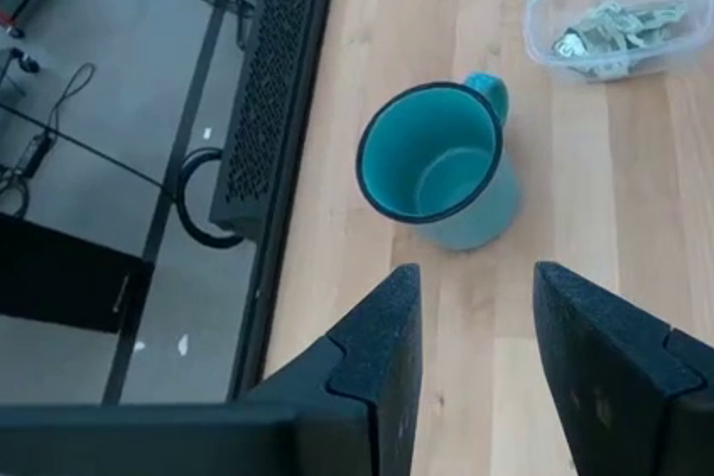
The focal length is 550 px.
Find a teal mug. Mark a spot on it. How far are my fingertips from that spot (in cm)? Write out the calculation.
Where the fingertips would meet: pixel (474, 280), depth ≈ 11.0 cm
Teal mug: pixel (436, 173), depth ≈ 48.1 cm
Forward = object depth - fingertip depth = 48.1 - 11.0 = 37.1 cm
Right of the fingertips ≈ 0.1 cm
Down from the fingertips ≈ -2.9 cm
Total distance = √(forward² + right² + down²) = √(37.1² + 0.1² + (-2.9)²) = 37.2 cm
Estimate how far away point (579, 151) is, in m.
0.46
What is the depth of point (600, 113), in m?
0.46
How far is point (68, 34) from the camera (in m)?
2.52
